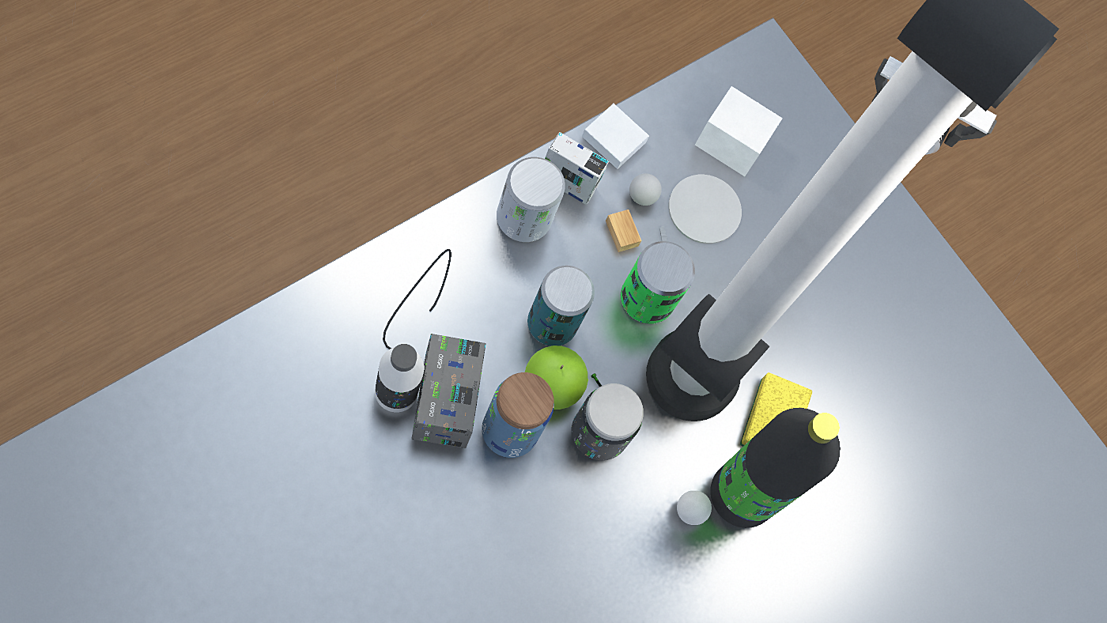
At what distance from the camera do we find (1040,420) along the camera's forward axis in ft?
6.49

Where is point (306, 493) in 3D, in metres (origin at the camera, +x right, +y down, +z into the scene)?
(-0.297, 0.219, 1.783)

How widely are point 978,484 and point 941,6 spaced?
0.89 m

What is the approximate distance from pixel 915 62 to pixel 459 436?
0.75 meters

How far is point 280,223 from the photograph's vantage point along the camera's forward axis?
2695mm

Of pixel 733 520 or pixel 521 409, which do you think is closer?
pixel 521 409

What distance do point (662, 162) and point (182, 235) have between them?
1035 mm

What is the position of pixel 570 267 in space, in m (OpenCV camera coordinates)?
(0.021, -0.054, 1.809)

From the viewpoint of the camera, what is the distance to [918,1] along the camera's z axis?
3.10 metres

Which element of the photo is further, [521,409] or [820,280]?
[820,280]

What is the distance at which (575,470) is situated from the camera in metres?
1.85

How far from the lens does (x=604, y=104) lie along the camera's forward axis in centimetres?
289.2

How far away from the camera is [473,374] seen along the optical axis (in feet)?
5.88

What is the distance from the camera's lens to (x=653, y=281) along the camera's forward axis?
1834 millimetres

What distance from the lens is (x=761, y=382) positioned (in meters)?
1.92

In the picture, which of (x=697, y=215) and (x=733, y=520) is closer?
(x=733, y=520)

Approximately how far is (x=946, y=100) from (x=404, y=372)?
2.381 ft
